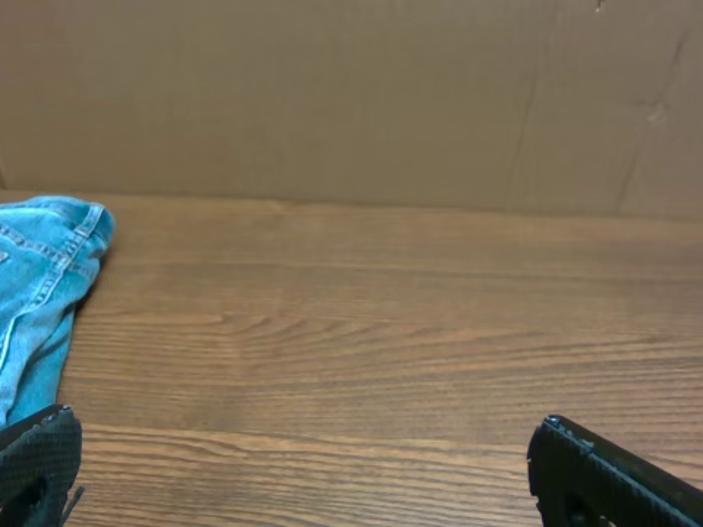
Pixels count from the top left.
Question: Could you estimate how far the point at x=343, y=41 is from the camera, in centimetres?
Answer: 52.2 centimetres

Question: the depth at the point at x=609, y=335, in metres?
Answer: 0.414 metres

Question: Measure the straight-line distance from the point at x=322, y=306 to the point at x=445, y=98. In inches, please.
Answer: 11.8 inches

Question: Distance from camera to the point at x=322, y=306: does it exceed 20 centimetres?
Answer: yes

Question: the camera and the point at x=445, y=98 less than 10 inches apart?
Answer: no

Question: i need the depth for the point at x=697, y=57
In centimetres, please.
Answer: 54.7 centimetres

